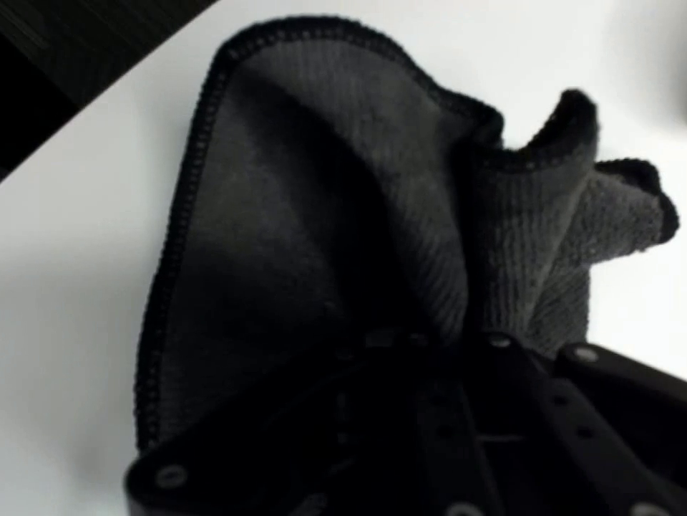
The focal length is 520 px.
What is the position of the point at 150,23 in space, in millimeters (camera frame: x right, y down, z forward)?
(-372, -452, 1004)

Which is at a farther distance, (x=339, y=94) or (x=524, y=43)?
(x=524, y=43)

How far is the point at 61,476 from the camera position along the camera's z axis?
16.1 cm

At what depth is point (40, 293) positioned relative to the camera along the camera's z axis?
0.543ft

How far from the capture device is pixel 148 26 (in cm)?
100.3

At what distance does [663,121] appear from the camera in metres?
0.199

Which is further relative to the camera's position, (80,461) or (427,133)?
(80,461)

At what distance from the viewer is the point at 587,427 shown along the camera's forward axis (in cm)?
9.1

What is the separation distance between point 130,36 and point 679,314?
3.486 feet

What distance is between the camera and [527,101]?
193 mm

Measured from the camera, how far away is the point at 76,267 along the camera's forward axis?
168mm

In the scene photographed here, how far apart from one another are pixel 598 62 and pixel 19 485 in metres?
0.244

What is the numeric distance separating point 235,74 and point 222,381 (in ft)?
0.263

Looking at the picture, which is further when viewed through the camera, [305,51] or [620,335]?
[620,335]

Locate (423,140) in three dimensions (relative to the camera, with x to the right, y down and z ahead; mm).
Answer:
(19, -29, 129)

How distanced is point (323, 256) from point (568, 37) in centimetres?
13.1

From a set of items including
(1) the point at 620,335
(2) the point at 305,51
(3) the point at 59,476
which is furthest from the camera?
(1) the point at 620,335

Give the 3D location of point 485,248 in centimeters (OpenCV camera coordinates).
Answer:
(3.5, -0.2, 13.3)

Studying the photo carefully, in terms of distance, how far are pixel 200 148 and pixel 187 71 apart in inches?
2.52

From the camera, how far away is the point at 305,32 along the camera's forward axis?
11.5 cm

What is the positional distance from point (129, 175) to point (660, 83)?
195mm

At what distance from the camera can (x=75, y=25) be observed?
99.2 cm

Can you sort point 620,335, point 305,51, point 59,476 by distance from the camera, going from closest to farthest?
point 305,51 → point 59,476 → point 620,335
